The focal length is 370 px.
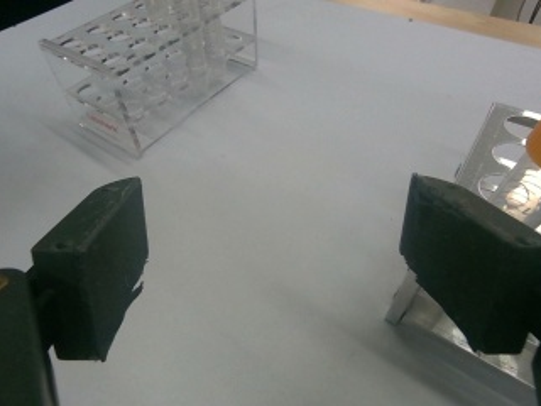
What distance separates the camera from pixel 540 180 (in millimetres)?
109

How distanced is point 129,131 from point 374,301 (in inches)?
7.74

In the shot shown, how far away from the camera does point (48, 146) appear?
28.9 cm

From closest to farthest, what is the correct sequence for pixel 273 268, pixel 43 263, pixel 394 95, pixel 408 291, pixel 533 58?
pixel 43 263 → pixel 408 291 → pixel 273 268 → pixel 394 95 → pixel 533 58

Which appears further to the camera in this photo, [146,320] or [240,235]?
[240,235]

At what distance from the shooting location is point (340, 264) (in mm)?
216

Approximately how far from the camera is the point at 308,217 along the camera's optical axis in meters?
0.238

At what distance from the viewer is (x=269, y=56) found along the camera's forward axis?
14.49 inches

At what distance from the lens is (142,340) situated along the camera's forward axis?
188 mm

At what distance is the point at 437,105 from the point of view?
311mm

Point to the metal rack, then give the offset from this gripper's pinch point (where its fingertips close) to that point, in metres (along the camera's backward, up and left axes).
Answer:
(502,141), offset (-0.059, 0.034, -0.103)

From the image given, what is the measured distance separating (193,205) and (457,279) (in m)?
0.189

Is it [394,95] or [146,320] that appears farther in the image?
[394,95]

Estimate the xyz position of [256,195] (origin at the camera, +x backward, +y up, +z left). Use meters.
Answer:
(-0.251, 0.005, 0.010)

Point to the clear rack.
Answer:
[151,68]

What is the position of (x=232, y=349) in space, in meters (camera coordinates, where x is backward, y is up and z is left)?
(-0.185, -0.074, 0.019)

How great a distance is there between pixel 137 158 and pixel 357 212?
167 mm

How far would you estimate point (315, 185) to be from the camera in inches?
10.09

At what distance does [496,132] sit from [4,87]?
1.360 ft
